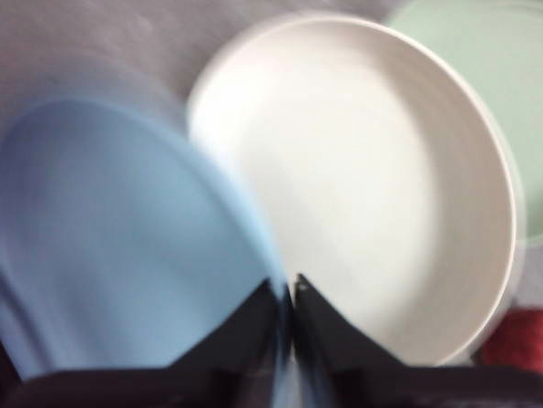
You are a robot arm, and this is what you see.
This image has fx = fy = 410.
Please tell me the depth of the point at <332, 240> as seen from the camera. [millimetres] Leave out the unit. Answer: 243
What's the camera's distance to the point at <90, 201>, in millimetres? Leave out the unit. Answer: 169
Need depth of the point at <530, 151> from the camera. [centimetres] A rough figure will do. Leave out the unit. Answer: 30
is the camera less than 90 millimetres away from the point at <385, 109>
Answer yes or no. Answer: No.
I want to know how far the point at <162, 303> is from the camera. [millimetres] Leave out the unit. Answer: 166
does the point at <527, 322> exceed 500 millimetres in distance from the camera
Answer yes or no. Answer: No.
